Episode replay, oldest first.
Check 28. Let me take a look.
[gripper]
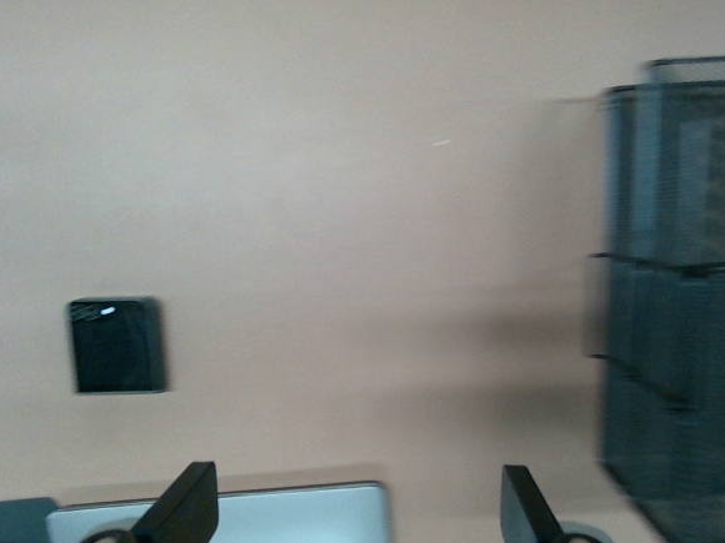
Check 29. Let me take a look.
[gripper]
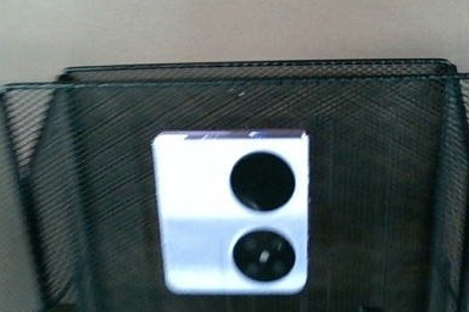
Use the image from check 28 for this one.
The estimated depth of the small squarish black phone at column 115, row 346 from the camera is 0.410 m.
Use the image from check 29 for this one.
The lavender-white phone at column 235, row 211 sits 0.231 m from the camera.
